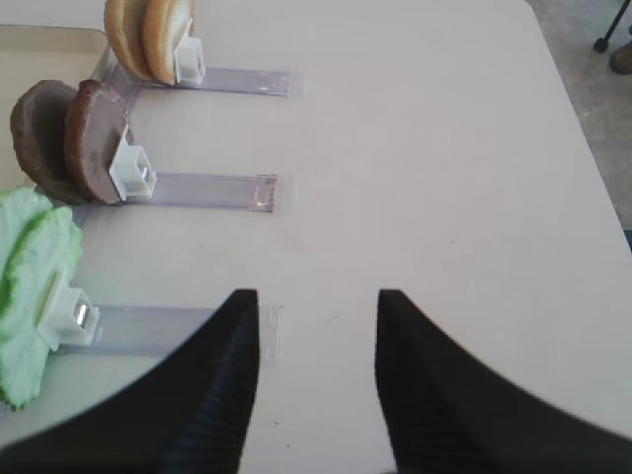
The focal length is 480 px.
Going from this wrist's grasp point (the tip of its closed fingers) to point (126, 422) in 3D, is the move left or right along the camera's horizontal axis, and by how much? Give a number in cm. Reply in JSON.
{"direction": "left", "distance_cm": 2.5}

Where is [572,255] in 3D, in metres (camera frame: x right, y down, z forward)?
(0.203, 0.027, 0.388)

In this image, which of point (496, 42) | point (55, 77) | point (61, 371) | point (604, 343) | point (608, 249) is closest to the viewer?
point (61, 371)

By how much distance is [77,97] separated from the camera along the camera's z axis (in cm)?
33.1

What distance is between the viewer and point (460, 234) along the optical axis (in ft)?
1.30

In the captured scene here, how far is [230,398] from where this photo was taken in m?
0.09

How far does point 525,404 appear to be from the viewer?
0.230ft

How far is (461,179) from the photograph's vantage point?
0.43 meters

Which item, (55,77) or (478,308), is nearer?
(478,308)

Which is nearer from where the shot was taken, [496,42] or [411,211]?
[411,211]

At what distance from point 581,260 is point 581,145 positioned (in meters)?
0.14

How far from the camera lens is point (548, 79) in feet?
1.74

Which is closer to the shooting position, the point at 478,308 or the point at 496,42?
the point at 478,308

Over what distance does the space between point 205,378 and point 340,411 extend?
0.25 meters

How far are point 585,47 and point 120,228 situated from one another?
91.33 inches

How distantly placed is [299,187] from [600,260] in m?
0.25

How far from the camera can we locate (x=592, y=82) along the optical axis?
197.2cm

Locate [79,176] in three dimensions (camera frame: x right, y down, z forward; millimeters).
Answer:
(-163, -31, 330)

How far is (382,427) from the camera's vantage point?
0.987ft

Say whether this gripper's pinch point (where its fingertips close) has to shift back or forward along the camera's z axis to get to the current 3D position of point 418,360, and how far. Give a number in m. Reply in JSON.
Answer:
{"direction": "back", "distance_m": 0.035}

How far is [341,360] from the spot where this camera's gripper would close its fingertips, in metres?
0.21

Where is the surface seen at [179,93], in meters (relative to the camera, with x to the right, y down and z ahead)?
(-0.139, -0.128, 0.483)

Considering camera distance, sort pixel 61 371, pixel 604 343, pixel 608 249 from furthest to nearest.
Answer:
pixel 608 249
pixel 604 343
pixel 61 371

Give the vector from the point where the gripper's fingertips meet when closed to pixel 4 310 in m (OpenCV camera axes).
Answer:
(-0.152, 0.010, 0.116)

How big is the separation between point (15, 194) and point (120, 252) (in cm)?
12.0

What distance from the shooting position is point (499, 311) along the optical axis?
0.35 meters

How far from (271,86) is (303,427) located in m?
0.33
